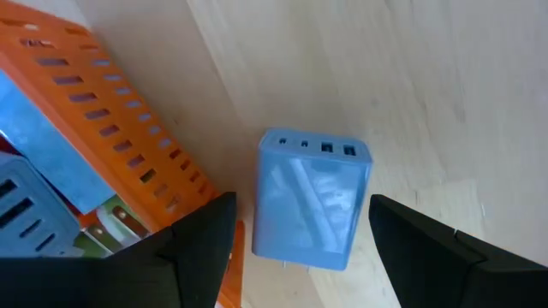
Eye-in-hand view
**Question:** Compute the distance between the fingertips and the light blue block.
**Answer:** The gap between the jaw tips and the light blue block is about 0.007 meters.

